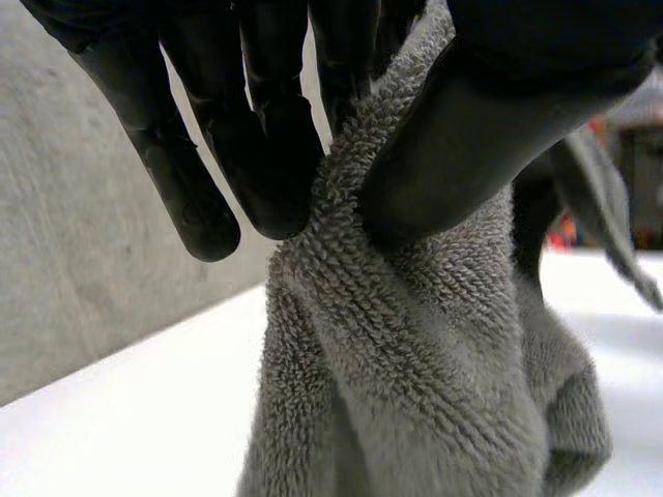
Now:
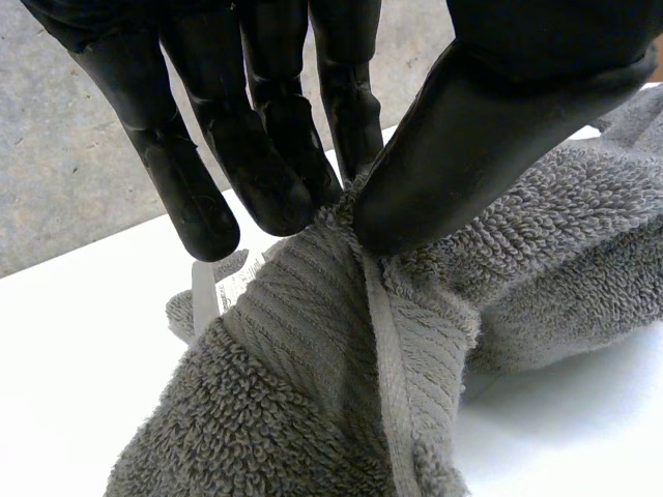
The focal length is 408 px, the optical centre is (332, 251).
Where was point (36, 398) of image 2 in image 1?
out of view
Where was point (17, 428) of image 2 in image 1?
out of view
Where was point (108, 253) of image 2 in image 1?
out of view
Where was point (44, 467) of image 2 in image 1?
out of view
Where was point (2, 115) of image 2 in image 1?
out of view
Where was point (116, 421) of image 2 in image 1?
out of view
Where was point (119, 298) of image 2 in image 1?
out of view
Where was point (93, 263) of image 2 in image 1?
out of view
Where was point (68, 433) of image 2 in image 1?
out of view
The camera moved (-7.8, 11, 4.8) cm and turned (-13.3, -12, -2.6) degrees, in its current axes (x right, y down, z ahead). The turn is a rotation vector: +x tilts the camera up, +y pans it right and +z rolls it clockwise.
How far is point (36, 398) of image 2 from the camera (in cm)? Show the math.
Same point in image 1: out of view, so can't triangulate
Estimated depth ≈ 29.1 cm
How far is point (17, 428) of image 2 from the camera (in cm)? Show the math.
Same point in image 1: out of view, so can't triangulate
Estimated depth ≈ 26.8 cm
